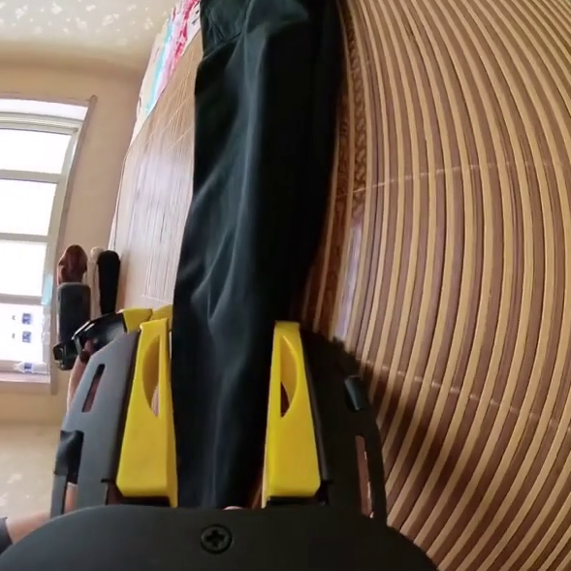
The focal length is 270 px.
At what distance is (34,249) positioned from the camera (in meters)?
1.212

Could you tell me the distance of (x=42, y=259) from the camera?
124.6 cm

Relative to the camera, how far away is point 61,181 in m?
1.288

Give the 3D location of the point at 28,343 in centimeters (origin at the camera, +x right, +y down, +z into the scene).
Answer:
(-158.2, 30.9, 115.7)

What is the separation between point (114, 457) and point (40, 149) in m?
2.147

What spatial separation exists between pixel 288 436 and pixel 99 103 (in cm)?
201.9

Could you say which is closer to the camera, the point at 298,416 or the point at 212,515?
the point at 212,515

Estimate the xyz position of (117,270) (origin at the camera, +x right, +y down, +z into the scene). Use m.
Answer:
(-0.531, -0.063, 0.766)

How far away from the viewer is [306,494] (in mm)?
55

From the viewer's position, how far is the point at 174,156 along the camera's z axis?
42.5 cm

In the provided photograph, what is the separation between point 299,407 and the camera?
78 millimetres

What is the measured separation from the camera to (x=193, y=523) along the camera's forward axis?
3.7cm

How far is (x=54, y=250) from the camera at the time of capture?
1244 mm

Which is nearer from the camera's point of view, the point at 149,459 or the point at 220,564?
the point at 220,564

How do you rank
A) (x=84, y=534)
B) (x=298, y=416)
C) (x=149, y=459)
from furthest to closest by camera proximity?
(x=298, y=416) → (x=149, y=459) → (x=84, y=534)

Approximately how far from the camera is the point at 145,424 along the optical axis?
0.200 ft

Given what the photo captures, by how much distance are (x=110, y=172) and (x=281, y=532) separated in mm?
1800

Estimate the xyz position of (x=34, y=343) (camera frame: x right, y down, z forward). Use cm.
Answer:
(-154.7, 31.1, 118.0)

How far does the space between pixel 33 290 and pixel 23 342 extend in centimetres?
35.0

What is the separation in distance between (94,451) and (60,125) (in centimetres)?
216.5

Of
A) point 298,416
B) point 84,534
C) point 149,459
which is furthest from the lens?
point 298,416

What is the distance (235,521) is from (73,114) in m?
2.133
